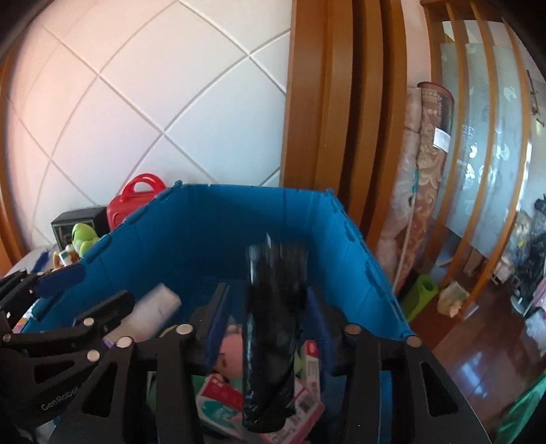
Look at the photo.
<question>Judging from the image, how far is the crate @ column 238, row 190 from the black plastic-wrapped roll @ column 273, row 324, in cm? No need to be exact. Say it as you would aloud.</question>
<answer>forty-seven centimetres</answer>
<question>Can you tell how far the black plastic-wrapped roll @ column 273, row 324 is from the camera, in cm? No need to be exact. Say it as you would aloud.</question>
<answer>nine centimetres</answer>
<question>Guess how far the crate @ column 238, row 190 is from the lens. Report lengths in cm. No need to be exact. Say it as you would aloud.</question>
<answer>fifty-three centimetres</answer>
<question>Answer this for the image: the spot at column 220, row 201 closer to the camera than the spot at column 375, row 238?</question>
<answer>yes</answer>
